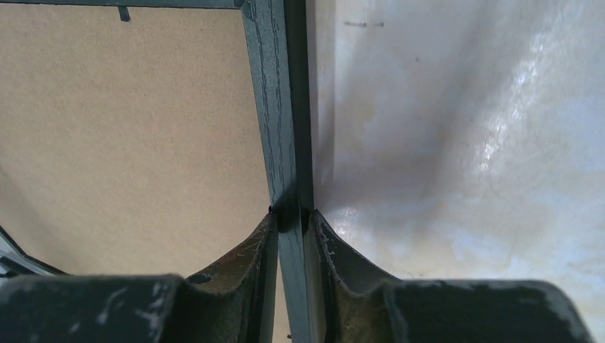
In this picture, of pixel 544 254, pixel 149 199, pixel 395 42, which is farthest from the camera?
pixel 149 199

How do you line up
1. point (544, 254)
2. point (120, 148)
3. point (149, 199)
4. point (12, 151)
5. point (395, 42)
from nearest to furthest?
point (395, 42) → point (544, 254) → point (120, 148) → point (149, 199) → point (12, 151)

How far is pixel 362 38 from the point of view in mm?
97

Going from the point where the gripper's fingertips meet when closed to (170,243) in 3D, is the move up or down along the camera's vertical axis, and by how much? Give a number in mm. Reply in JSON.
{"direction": "down", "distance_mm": 34}

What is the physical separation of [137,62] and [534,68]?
160 millimetres

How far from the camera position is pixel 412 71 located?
0.318 ft

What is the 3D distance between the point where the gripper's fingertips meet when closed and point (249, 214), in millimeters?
45

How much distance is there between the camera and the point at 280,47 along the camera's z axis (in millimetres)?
107

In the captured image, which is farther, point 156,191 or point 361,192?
point 156,191

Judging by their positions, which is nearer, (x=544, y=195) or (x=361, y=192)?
(x=544, y=195)

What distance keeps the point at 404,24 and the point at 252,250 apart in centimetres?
8.1

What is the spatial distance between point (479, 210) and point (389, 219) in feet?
0.117

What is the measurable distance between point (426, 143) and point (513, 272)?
0.228ft

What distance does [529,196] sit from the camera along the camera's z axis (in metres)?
0.105

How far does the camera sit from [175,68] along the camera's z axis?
5.60 inches

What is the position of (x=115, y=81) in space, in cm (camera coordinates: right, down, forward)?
(-9.9, -4.9, 16.2)

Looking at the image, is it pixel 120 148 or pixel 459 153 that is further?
pixel 120 148

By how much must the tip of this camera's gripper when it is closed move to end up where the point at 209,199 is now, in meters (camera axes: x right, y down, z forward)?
(-0.054, -0.005, 0.042)

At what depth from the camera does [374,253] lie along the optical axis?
153mm

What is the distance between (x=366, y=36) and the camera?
9.6cm

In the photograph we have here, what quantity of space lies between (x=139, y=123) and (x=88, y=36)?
1.88 inches

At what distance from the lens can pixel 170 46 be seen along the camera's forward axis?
0.445 ft

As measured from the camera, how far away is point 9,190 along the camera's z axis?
0.299m

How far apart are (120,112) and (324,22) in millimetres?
135

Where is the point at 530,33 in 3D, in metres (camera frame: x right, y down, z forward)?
(0.060, -0.037, 0.080)

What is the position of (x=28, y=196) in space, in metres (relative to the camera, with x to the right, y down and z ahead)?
(-0.262, 0.021, 0.291)

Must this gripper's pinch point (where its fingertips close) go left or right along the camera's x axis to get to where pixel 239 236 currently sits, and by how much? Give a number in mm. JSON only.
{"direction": "left", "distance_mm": 37}
